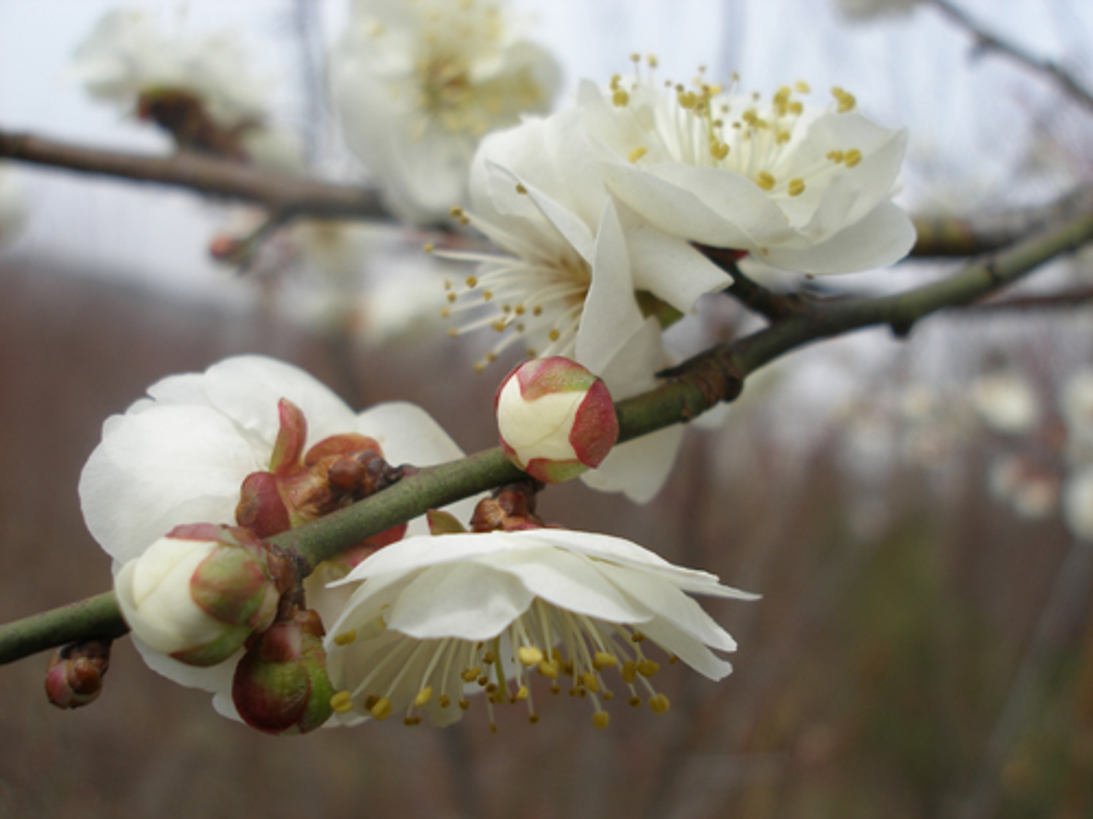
the white petal at (162, 477) camera range (meters) ... 0.05
camera depth of the flower center at (510, 669) (meters) ... 0.05
estimated depth of the flower calyx at (313, 479) (meters) ... 0.05
depth at the spot at pixel (851, 204) (meters) ... 0.05
depth at the spot at pixel (431, 610) (meters) ... 0.04
measured depth of the spot at pixel (162, 597) (meters) ... 0.04
